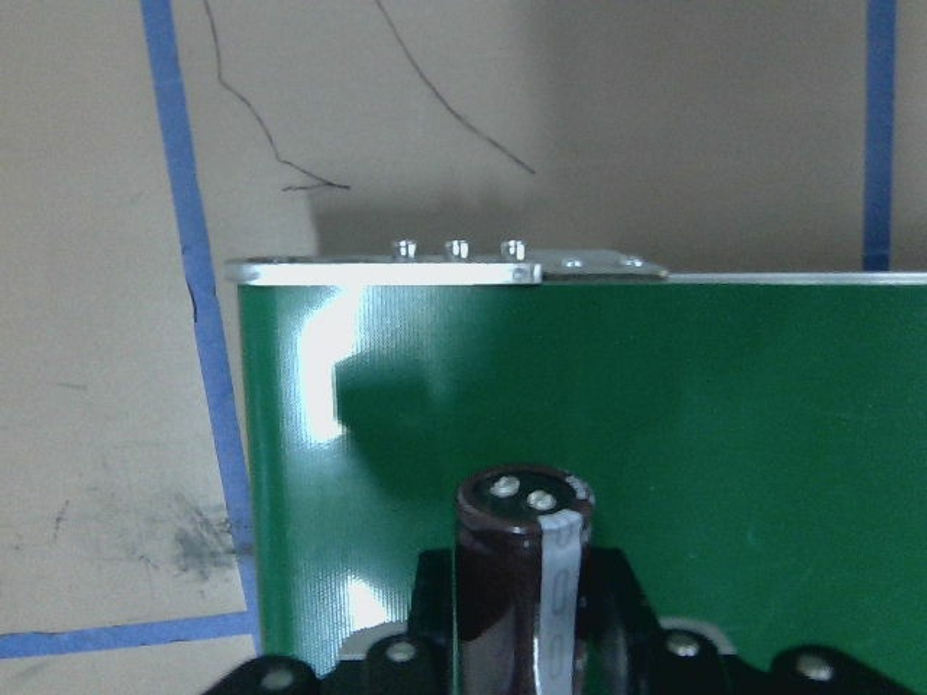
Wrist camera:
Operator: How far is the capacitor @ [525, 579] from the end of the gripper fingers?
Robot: 0.027 metres
